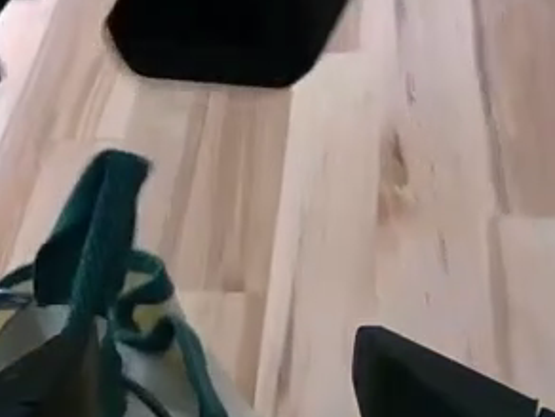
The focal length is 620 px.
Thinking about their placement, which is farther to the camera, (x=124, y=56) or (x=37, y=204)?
(x=37, y=204)

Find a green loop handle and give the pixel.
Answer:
(111, 242)

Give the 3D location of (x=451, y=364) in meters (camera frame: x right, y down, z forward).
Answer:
(0.024, 0.022, 0.091)

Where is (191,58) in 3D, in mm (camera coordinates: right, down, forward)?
(-13, -22, 91)

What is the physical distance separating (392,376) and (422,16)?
29.9 cm

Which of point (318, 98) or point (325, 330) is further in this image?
point (318, 98)

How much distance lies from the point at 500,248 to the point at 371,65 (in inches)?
4.77

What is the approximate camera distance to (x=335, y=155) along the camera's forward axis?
1.016 ft

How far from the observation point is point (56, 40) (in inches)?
15.22

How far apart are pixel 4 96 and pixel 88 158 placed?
87 millimetres

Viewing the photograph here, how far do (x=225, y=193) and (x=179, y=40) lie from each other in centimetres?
21.5

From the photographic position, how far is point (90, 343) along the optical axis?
9.4cm

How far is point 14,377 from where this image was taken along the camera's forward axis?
76 millimetres

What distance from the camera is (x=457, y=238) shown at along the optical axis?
0.910ft

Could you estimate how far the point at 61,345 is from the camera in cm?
8.9

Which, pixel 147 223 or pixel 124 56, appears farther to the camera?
pixel 147 223

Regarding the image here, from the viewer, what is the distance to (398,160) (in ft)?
0.998

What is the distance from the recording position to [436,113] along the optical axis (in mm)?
318
